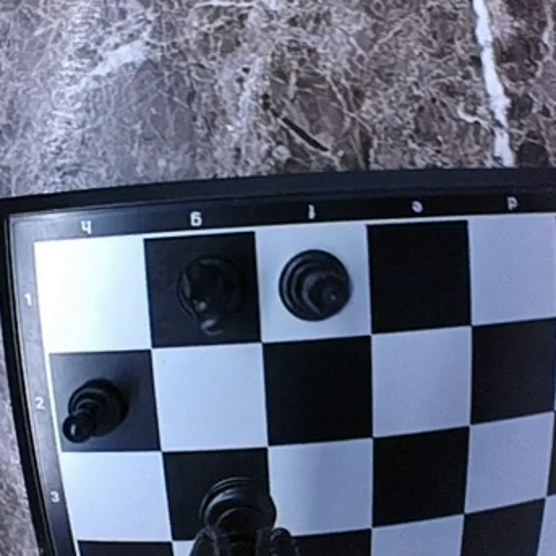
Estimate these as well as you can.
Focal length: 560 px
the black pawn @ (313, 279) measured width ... 19 mm.
